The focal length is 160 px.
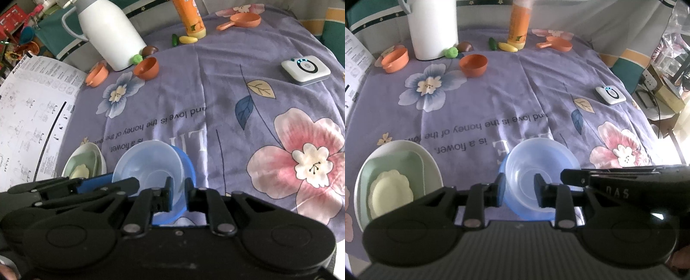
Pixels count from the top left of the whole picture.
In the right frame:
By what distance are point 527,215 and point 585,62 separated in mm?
487

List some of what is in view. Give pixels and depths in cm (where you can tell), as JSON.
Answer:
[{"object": "purple cloth", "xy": [496, 97], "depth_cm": 31.4}, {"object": "translucent bowl", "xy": [542, 170]}, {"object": "blue bowl", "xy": [528, 213], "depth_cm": 14.3}]

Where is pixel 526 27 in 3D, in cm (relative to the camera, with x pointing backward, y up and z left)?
(-37.9, 31.3, -2.2)

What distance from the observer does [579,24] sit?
477mm

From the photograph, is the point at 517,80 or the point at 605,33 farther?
the point at 605,33

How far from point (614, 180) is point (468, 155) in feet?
0.682

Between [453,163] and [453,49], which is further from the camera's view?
[453,49]

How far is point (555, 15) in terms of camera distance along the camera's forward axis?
0.444 meters

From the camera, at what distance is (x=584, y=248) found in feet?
0.141

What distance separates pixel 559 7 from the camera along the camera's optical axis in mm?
409

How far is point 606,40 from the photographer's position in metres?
0.504

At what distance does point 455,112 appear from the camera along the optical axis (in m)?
0.282

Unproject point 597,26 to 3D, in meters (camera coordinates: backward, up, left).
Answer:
(-0.479, 0.459, -0.325)

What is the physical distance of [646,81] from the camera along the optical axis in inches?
20.59

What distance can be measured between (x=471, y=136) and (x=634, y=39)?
68.5 centimetres

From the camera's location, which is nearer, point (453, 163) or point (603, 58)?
point (453, 163)

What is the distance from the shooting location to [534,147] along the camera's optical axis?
0.607 feet

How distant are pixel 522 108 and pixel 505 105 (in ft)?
0.108
